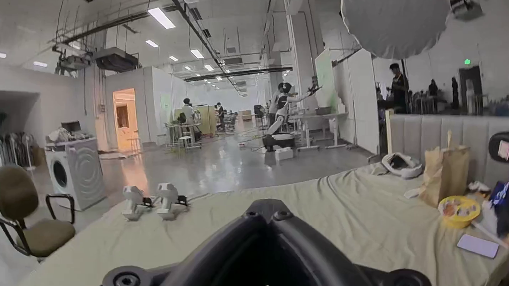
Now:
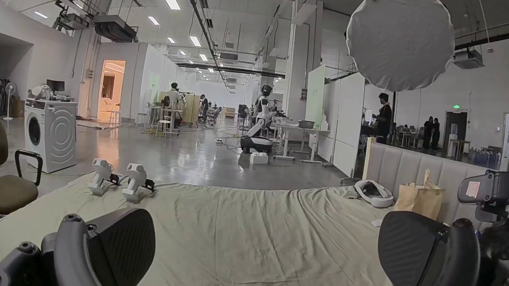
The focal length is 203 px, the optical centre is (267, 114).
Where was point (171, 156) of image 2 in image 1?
[198, 169]
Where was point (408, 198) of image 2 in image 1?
[435, 163]
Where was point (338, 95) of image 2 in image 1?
[348, 75]
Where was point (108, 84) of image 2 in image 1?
[122, 113]
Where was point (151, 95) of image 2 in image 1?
[166, 115]
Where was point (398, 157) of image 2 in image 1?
[419, 124]
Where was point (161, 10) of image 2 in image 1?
[157, 31]
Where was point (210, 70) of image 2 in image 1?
[218, 78]
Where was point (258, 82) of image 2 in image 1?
[268, 79]
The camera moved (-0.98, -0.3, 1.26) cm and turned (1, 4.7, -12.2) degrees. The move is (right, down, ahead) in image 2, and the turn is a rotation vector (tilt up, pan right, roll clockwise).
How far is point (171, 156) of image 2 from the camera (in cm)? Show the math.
Same point in image 1: (198, 169)
Lens distortion: too large to triangulate
Depth by eye ≈ 353.9 cm
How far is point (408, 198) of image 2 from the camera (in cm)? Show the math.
Same point in image 1: (435, 163)
Lens distortion: too large to triangulate
Depth by eye ≈ 68.5 cm
